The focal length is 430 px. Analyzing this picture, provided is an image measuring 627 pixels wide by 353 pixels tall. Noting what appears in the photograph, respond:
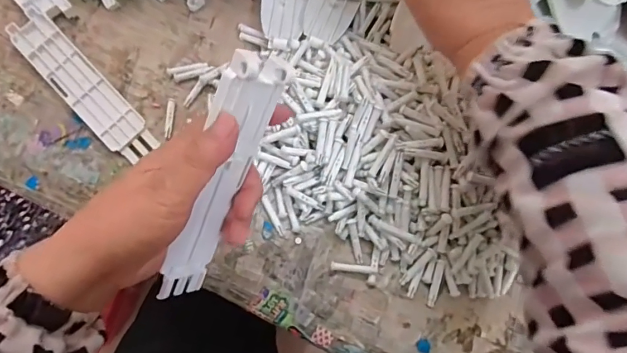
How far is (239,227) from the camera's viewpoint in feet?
0.931

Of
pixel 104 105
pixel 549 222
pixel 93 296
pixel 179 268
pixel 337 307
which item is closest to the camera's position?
pixel 549 222

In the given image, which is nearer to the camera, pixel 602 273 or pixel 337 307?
pixel 602 273

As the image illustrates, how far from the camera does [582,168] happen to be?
0.214m

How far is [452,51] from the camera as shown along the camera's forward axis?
0.288 m

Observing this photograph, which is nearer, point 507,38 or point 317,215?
point 507,38

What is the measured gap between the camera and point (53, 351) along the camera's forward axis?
22.8cm

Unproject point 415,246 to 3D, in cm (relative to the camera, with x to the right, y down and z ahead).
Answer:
(8.6, 5.9, 35.7)

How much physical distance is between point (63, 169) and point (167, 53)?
14.9 centimetres

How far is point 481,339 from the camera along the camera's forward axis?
353 mm

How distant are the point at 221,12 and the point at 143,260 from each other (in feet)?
1.012

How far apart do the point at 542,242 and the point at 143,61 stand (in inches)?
15.01

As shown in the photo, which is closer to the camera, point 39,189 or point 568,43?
point 568,43

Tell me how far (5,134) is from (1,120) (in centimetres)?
1.5

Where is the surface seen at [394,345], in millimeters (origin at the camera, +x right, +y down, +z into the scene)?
(66, 137, 347)

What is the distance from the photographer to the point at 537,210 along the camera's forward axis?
0.725 ft

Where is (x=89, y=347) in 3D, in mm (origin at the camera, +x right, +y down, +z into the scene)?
(-132, 100, 251)

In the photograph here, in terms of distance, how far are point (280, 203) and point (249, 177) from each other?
9.7 cm

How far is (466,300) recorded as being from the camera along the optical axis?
1.185 ft

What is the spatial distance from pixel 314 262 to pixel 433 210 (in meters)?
0.109

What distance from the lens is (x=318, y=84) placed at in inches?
14.69

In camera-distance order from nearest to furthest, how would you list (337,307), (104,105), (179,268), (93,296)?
(93,296) < (179,268) < (337,307) < (104,105)

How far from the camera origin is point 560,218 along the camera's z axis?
210mm
